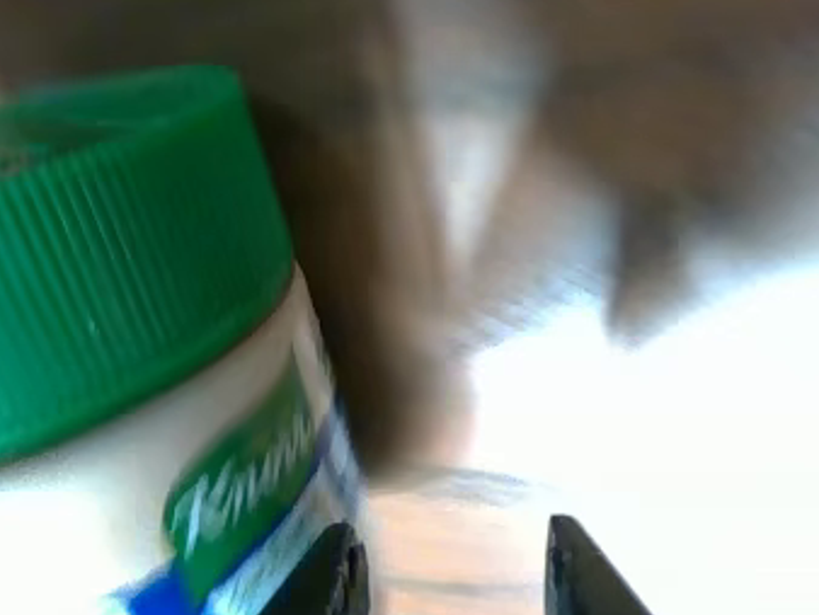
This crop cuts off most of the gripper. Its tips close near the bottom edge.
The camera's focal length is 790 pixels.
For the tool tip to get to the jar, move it 1.7 inches left, 1.1 inches up and 0.3 inches back.
